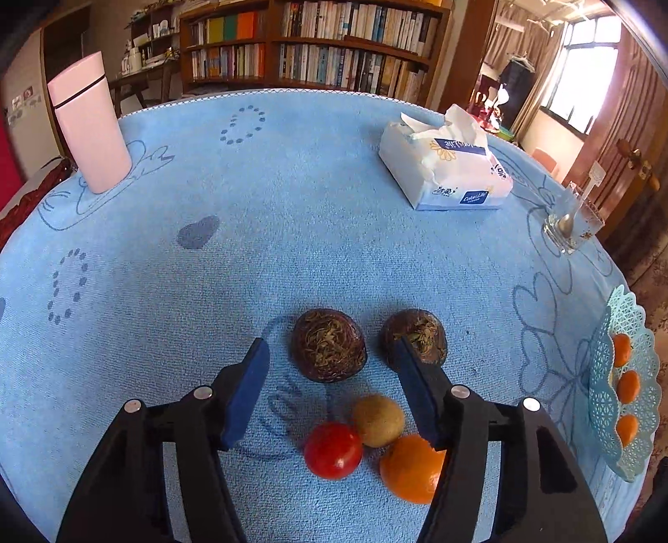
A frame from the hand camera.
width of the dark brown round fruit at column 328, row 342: 3.7 centimeters
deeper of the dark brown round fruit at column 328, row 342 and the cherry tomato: the dark brown round fruit
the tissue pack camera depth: 18.8 centimeters
